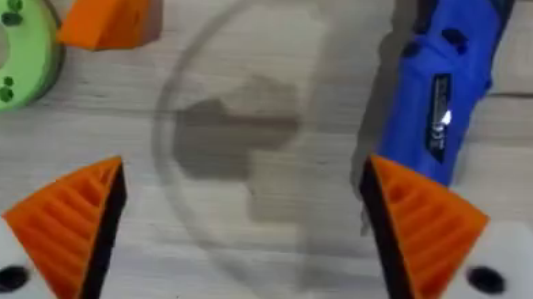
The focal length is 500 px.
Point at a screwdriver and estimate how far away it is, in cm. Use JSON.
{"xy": [458, 60], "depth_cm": 28.1}
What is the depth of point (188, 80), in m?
0.33
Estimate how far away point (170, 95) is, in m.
0.34
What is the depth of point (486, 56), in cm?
28.4
